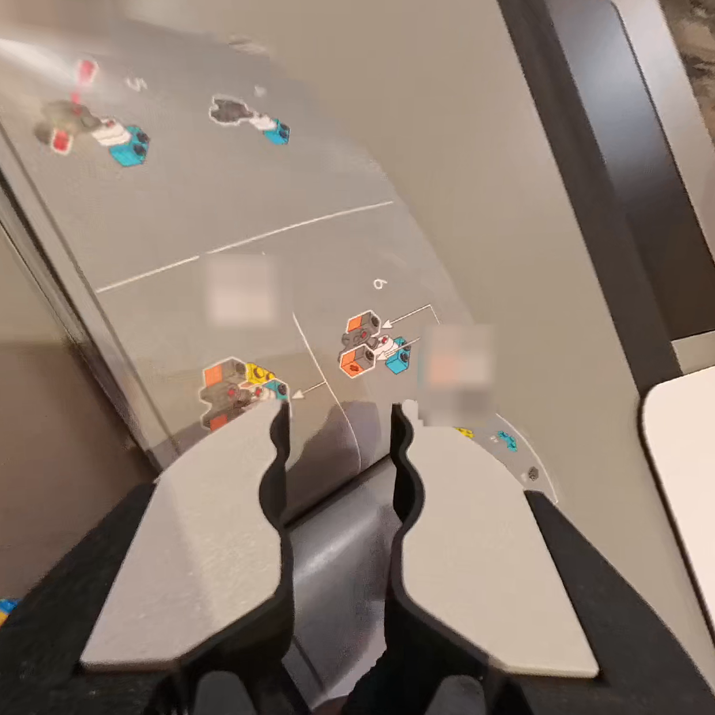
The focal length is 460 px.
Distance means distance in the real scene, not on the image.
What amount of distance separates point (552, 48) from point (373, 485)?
1.056ft

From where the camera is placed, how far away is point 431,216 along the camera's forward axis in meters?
0.243

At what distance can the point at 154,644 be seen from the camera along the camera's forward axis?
57 mm

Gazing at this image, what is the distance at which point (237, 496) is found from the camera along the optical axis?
3.40 inches

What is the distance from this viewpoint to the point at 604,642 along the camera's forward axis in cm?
6.2

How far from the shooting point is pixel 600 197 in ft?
1.026

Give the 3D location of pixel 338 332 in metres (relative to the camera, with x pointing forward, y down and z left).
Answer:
(0.167, -0.006, 0.007)

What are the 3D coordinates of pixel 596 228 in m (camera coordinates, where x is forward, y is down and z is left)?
(0.301, -0.072, -0.142)

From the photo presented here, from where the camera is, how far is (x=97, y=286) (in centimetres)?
14.3

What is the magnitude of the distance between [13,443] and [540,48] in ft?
1.199

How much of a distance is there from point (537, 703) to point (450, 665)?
0.50 inches

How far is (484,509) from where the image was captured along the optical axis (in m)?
0.087

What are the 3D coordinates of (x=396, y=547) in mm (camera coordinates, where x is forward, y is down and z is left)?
(77, 34, -7)

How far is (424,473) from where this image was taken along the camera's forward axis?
0.096m

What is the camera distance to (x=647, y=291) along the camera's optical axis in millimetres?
304
